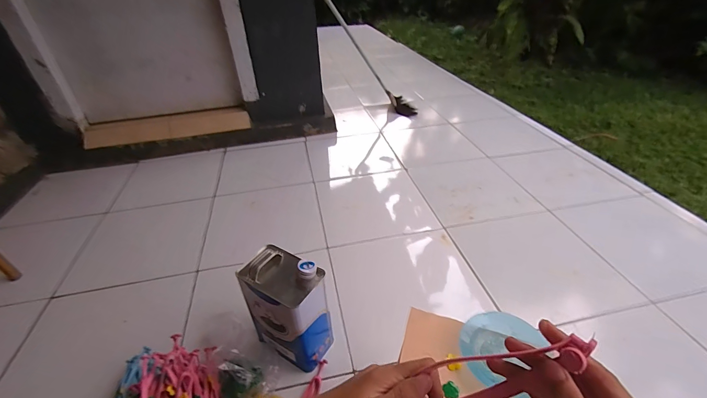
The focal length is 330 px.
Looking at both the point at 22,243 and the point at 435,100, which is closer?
the point at 22,243

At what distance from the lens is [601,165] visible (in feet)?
4.23

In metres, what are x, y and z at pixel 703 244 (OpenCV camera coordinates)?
(1.089, 0.142, 1.012)

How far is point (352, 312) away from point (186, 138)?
1107 millimetres

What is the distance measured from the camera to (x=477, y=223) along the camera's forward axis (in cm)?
106.0

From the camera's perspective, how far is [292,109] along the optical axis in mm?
1569

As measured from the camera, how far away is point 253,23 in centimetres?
135.6

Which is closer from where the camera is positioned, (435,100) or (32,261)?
(32,261)

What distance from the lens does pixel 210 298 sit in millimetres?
911

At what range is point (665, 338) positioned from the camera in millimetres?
755

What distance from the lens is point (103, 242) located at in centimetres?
108.6

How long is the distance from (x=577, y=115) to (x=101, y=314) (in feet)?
8.47

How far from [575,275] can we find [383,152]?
4.902ft

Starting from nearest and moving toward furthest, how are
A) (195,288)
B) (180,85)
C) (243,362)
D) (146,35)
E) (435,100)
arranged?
(243,362) < (195,288) < (146,35) < (180,85) < (435,100)

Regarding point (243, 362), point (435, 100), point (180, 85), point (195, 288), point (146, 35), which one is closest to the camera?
point (243, 362)

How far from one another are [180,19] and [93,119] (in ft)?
1.87

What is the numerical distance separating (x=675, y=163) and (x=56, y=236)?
2682mm

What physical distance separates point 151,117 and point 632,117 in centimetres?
266.4

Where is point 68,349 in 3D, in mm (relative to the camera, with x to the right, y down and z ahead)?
(-663, 350, 757)

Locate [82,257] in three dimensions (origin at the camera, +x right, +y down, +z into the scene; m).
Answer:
(-0.863, 0.186, 1.036)

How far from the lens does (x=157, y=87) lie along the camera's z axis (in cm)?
147.2

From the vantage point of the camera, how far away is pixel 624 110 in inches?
79.34

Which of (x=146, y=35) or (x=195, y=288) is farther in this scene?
(x=146, y=35)
